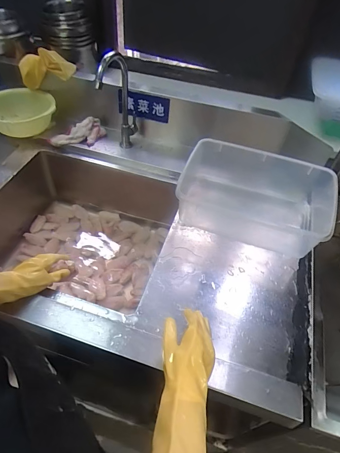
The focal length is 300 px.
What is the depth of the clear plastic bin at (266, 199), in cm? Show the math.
Opposite edges: (179, 176), (336, 219)
Physical size ≈ 42.1 cm
Size in the image = √((336 - 179)² + (219 - 176)²) = 163 px
Distance from the camera = focal length × physical size / size in the image = 300 × 42.1 / 163 = 77.5 cm
